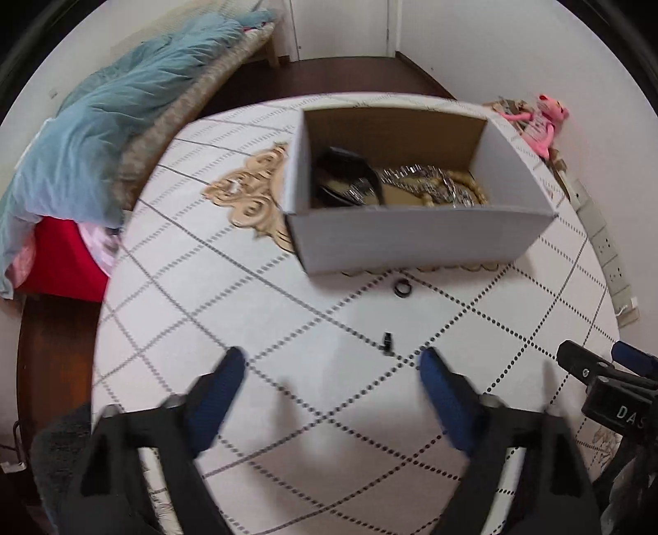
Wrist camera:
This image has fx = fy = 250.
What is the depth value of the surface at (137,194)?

The surface at (137,194) lies at roughly 0.36 m from the camera.

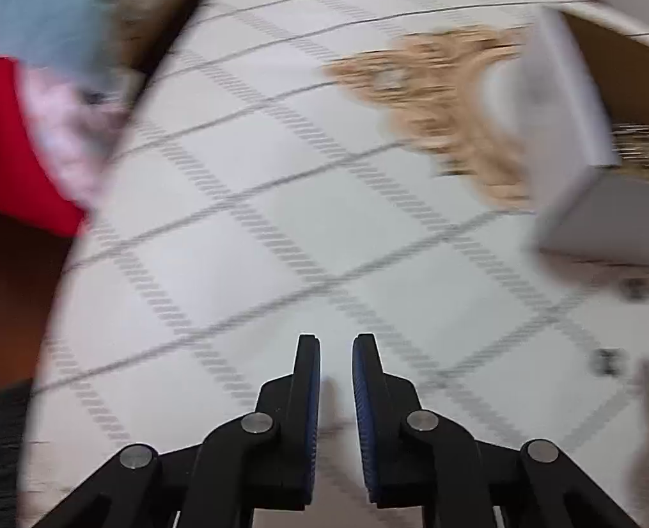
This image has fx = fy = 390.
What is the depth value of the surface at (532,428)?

The surface at (532,428) lies at roughly 0.14 m from the camera.

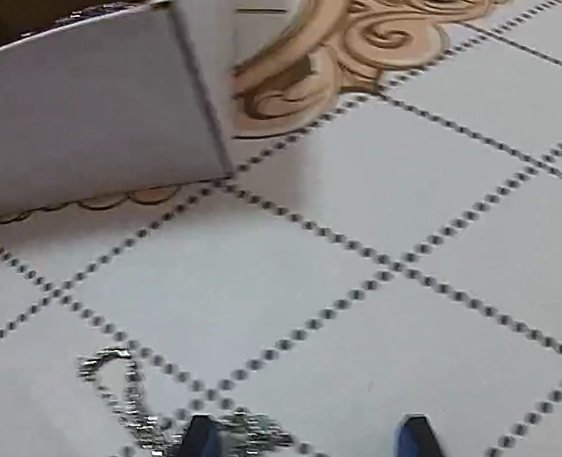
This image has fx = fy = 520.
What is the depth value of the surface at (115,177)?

The surface at (115,177) lies at roughly 0.16 m from the camera.

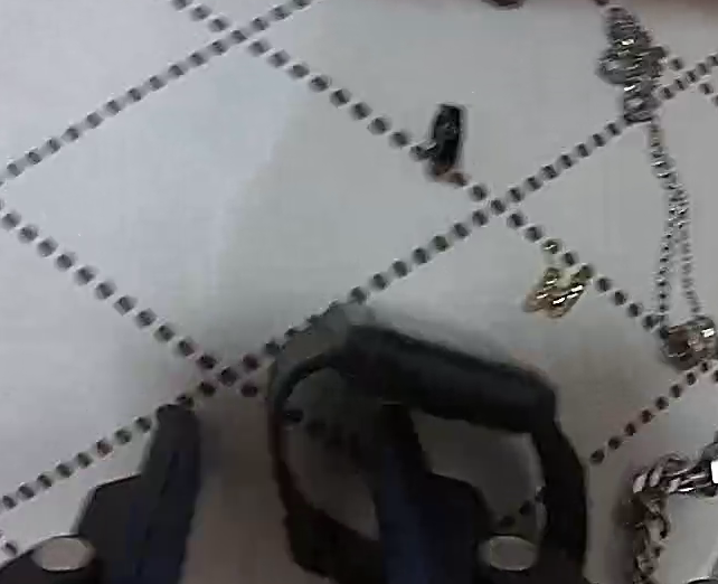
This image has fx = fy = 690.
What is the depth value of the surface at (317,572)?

The surface at (317,572) lies at roughly 0.13 m from the camera.

